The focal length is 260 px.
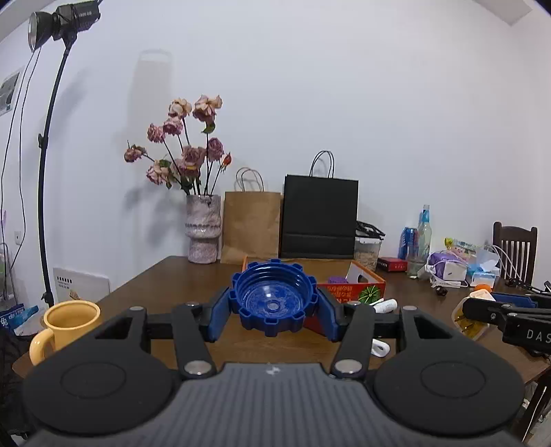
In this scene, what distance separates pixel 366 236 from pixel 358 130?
420mm

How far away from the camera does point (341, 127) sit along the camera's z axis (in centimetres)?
92.0

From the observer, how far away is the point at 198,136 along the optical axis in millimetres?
924

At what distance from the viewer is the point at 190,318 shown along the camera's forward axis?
0.090 m

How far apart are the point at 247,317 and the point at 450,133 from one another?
1.234 meters

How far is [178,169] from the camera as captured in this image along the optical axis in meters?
0.775

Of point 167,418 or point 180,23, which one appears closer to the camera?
point 167,418

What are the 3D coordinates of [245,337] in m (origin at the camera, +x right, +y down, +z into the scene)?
(-0.051, 0.190, 0.425)

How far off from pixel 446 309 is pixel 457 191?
0.684 meters

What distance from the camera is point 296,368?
0.060 meters

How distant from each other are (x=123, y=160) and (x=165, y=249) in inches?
16.99

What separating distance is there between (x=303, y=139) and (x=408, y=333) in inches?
36.83

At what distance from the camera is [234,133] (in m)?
0.926

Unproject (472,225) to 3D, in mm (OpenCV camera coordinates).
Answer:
(950, -20, 963)

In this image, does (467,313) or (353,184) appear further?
(353,184)

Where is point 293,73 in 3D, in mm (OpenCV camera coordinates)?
(79, -625, 892)

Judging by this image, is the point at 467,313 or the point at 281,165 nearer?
the point at 467,313

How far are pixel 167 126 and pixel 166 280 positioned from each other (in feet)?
1.480

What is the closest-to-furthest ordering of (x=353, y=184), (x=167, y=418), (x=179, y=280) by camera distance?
(x=167, y=418), (x=179, y=280), (x=353, y=184)

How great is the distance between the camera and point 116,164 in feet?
3.078

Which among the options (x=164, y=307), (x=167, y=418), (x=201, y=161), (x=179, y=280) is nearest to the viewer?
(x=167, y=418)

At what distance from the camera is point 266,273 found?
0.155 meters

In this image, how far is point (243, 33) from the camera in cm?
86.6
